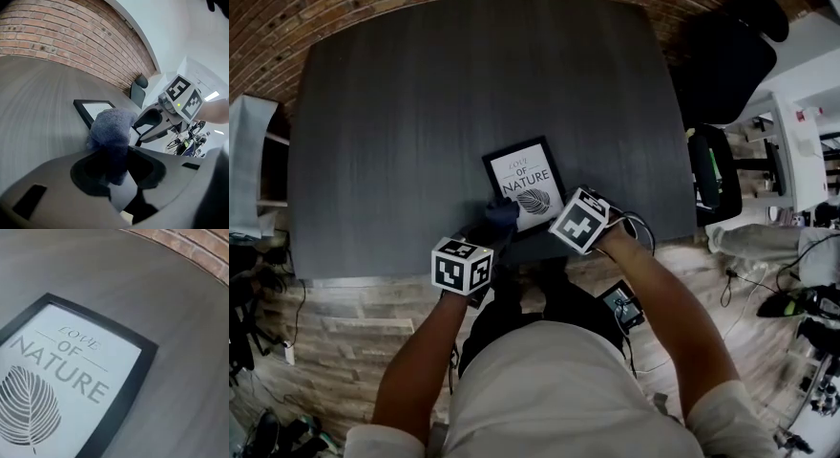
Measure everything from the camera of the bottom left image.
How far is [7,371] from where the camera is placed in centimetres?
12.5

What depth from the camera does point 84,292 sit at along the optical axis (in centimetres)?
25.2

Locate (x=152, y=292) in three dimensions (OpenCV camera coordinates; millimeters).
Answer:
(70, -89, 312)

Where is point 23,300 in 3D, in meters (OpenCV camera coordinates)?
(-0.124, -0.070, 0.208)

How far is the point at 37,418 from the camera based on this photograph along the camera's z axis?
109 mm

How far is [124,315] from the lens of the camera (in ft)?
0.792

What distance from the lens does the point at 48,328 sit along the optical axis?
176 mm

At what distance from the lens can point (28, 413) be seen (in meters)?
0.108

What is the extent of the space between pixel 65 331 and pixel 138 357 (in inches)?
3.42

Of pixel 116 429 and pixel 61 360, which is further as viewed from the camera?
pixel 61 360

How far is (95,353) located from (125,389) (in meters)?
0.048

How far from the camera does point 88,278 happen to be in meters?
0.288

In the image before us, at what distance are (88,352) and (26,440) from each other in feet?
0.355

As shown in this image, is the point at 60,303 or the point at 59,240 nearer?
the point at 60,303

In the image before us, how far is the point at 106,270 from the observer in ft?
1.079

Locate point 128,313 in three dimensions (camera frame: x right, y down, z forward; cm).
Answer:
(2.0, -4.2, 24.6)

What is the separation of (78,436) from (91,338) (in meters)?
0.107

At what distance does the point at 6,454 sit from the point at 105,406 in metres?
0.095

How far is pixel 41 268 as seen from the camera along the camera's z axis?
0.282m

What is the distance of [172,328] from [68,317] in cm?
15.2

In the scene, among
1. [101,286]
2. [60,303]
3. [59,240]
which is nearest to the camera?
[60,303]

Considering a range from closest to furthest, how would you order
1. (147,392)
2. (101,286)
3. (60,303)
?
(147,392)
(60,303)
(101,286)

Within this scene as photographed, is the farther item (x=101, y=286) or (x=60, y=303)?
(x=101, y=286)
